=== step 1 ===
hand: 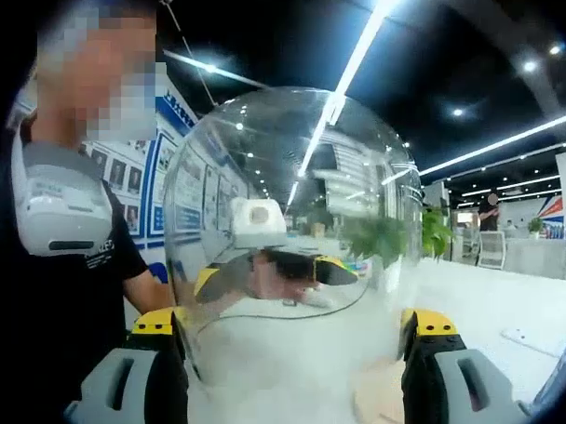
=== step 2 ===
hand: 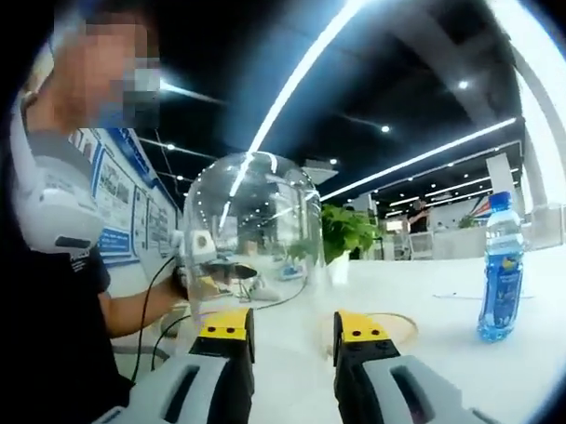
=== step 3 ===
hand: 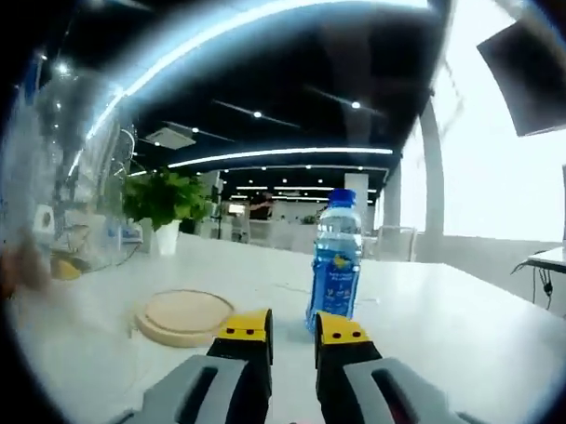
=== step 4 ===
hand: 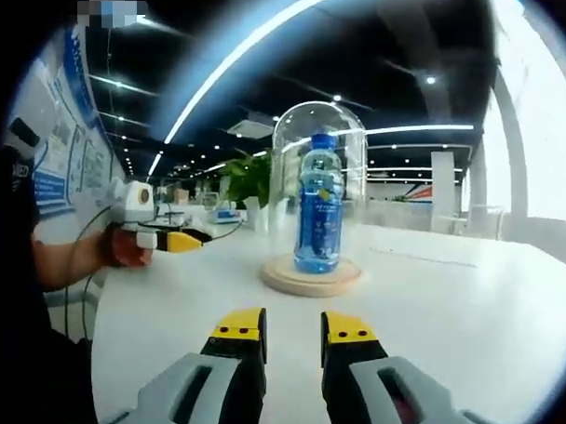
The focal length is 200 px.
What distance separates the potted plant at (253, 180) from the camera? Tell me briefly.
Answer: 0.69 metres.
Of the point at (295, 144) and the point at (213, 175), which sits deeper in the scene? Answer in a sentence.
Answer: It's the point at (213, 175).
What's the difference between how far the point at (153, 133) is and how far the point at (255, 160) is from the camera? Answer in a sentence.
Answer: That's about 3.25 metres.
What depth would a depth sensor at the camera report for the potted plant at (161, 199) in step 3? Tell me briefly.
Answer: Roughly 0.56 metres.
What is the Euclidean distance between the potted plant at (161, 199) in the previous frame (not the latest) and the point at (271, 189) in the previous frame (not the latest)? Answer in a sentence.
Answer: I get 4.62 metres.
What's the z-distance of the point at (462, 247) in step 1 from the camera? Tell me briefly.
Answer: 2.79 metres, roughly.
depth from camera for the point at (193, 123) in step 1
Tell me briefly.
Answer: 2.50 metres or so.
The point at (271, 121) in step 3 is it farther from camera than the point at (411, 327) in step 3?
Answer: yes
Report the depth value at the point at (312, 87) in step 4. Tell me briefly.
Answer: Roughly 2.73 metres from the viewpoint.
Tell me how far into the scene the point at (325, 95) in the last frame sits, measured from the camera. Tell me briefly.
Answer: Approximately 2.89 metres.
